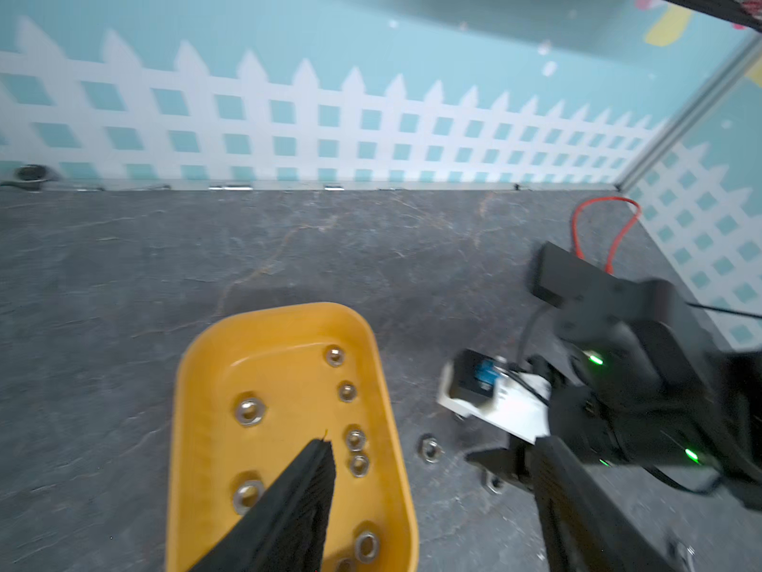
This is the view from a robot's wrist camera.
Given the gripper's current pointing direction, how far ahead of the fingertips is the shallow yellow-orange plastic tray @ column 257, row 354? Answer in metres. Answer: I'd say 0.207 m.
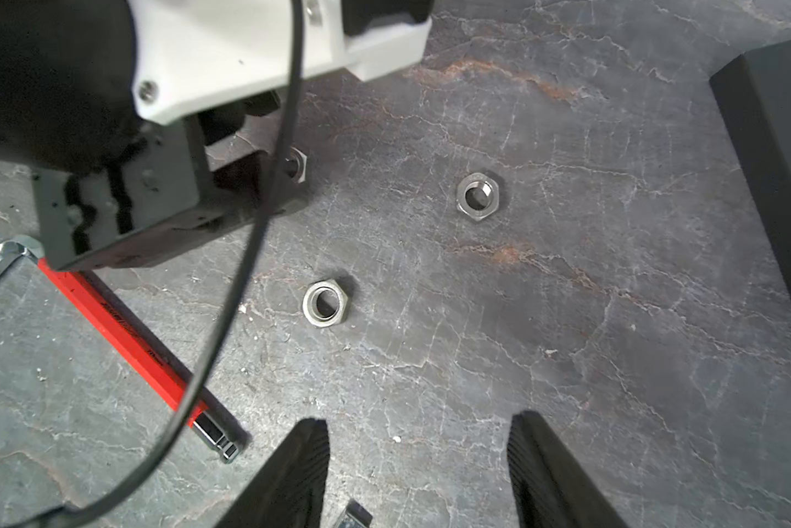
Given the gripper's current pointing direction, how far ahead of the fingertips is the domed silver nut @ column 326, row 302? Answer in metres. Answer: I'd say 0.112 m.
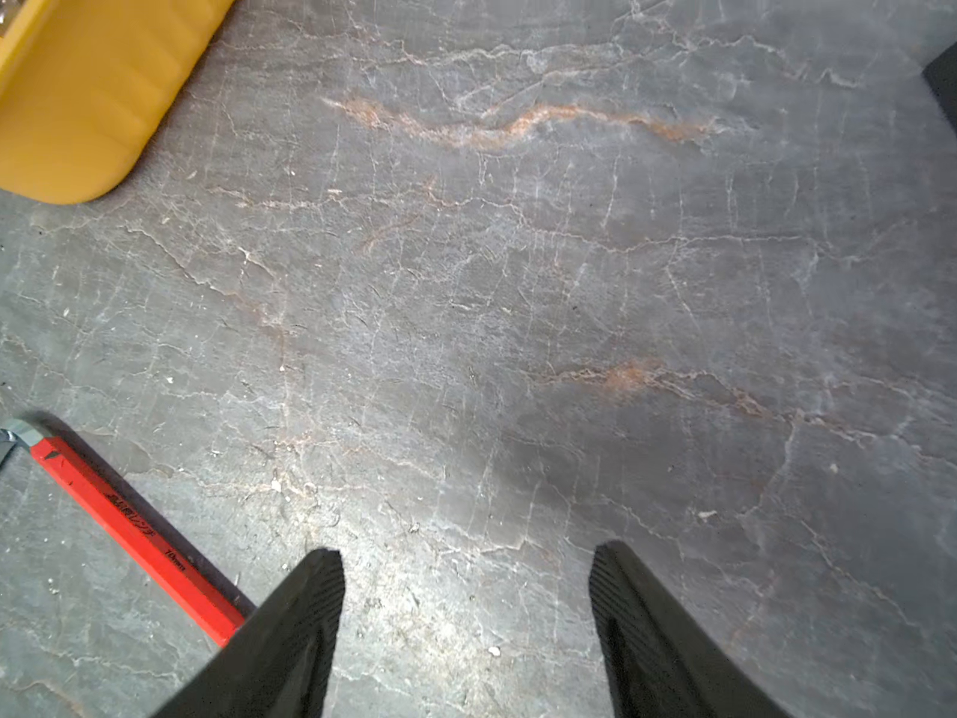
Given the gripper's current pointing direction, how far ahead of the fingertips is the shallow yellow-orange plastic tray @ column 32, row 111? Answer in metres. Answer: I'd say 0.122 m.
